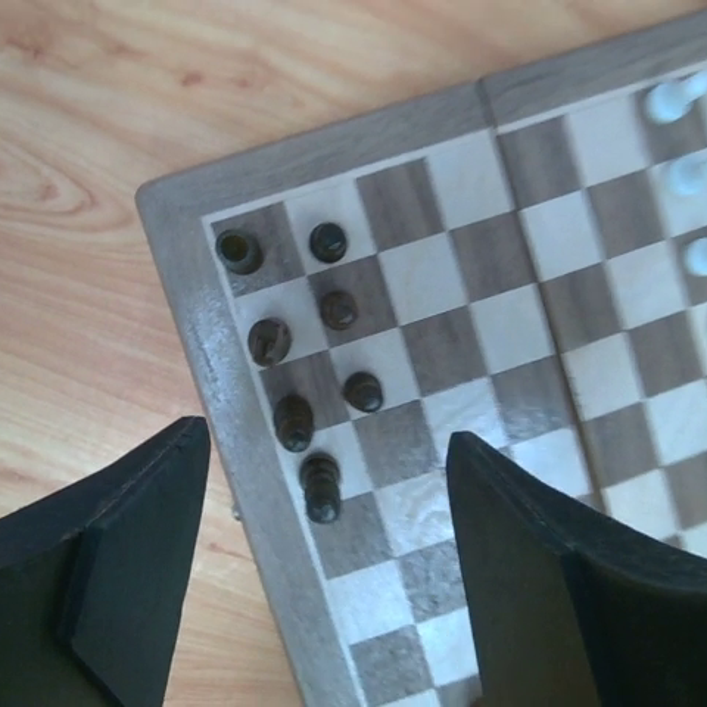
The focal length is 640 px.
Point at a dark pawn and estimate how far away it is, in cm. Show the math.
Location: (318, 472)
Opposite edges: (318, 454), (322, 523)
Span in pixels = √((322 - 318)² + (523 - 454)²) = 69 px
Physical span ≈ 2.8 cm
Depth = focal length · physical span / span in pixels = 640 · 2.8 / 69 = 26.0 cm
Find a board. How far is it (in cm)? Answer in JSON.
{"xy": [526, 335], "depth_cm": 26.2}
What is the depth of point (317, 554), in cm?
26.4
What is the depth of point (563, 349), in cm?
26.3
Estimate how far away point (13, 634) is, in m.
0.06
